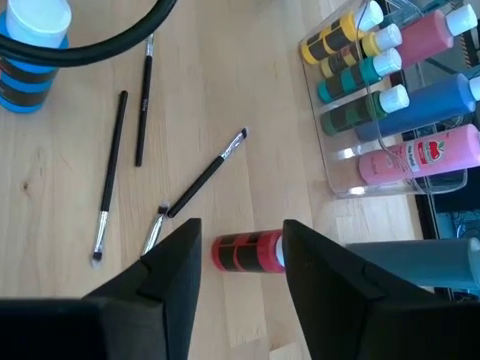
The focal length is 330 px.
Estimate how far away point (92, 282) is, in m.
0.234
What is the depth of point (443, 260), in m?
0.321
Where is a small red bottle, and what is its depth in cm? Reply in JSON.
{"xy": [246, 251], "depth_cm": 26.0}
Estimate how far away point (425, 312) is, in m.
0.045
